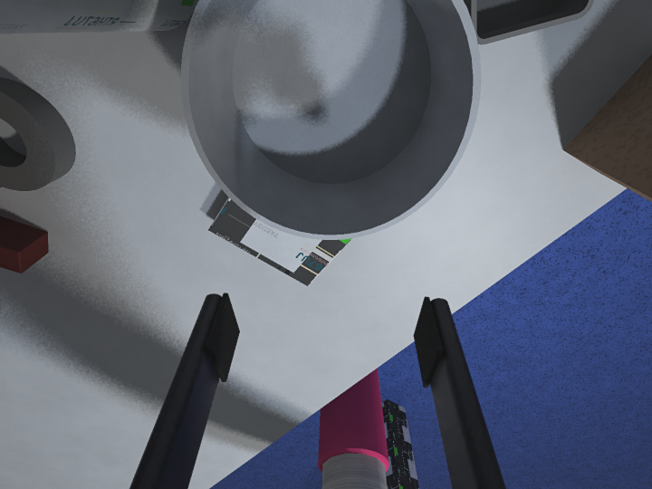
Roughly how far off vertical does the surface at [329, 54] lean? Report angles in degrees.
90 deg.

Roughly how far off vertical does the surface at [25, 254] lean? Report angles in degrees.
0 deg.

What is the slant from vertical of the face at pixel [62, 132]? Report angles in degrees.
0 deg.

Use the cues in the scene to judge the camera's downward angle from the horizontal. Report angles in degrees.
57 deg.

